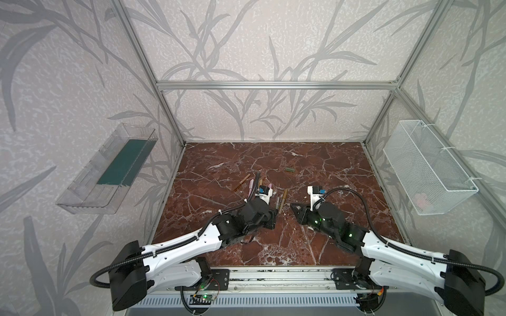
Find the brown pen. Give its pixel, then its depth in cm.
(247, 176), 107.1 cm
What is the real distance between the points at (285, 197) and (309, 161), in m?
0.282
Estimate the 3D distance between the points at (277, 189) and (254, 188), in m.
0.457
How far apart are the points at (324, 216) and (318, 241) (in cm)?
33.5
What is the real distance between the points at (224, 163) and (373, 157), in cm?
92.6
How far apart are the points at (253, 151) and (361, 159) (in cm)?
64.7
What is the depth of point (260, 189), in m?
0.676
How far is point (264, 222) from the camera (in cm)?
66.6
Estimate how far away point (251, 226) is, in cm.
60.4
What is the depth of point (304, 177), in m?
1.067
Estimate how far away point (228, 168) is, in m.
1.106
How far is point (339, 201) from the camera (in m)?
0.977
